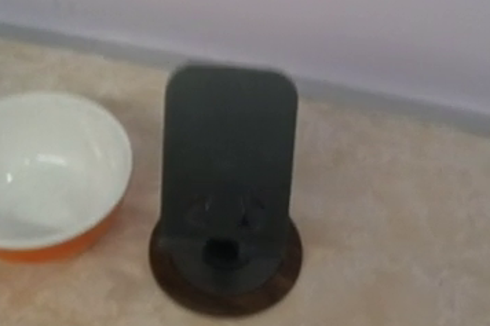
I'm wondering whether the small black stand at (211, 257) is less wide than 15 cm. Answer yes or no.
Yes

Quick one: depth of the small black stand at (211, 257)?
41.6 cm

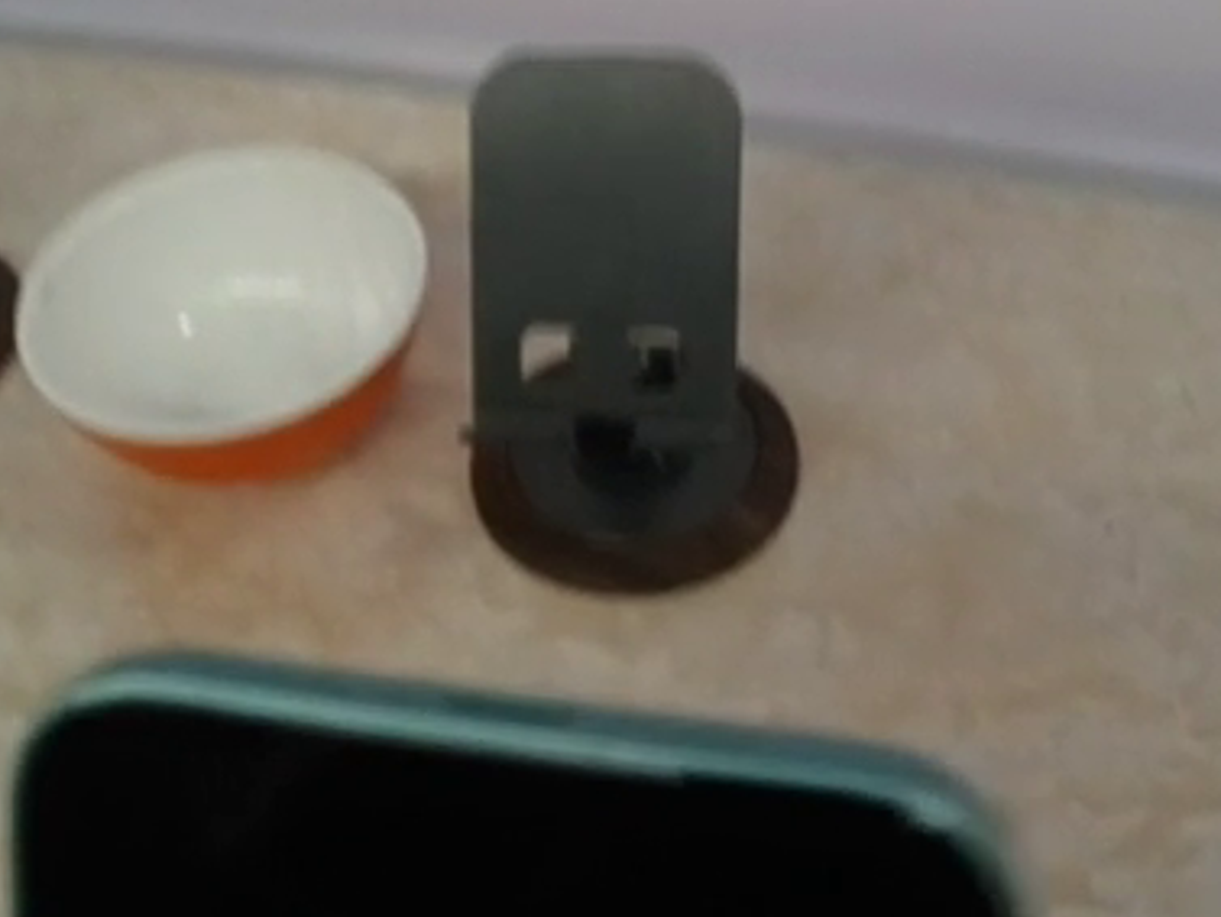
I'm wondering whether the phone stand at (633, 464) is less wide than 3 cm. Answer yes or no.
No

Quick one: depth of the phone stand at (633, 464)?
46.3 cm

